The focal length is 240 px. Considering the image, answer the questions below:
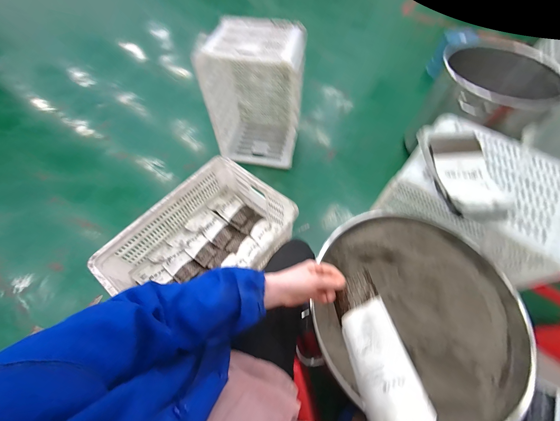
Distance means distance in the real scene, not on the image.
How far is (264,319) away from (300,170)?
3.545 ft

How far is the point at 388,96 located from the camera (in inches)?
79.93

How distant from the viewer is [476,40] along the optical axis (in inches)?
71.07

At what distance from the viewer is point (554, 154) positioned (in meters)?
1.42

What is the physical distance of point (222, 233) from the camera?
3.544 feet

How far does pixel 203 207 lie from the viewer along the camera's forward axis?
3.722 ft

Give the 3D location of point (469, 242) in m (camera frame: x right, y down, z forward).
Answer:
(0.424, 0.072, 0.538)

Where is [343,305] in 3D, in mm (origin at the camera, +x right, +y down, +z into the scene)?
(116, 175, 445)

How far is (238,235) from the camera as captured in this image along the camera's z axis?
1103 mm

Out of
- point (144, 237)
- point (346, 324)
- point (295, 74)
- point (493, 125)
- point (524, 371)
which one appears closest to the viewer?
point (346, 324)

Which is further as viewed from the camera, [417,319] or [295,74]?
[295,74]

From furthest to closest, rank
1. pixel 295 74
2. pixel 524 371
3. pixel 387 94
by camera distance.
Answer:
pixel 387 94 → pixel 295 74 → pixel 524 371

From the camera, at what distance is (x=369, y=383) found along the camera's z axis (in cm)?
35.3

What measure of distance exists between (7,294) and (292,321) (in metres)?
1.46

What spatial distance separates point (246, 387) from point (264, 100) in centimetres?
151.4

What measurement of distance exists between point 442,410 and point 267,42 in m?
1.39

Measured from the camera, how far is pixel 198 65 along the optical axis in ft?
3.52

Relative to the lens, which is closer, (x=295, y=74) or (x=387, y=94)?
(x=295, y=74)

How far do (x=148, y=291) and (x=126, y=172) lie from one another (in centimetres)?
130.7

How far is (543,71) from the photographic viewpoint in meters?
1.20

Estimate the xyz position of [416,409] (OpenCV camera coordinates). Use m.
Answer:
(0.168, 0.245, 0.298)

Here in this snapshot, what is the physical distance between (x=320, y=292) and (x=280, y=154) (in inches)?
45.77

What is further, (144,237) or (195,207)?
(195,207)
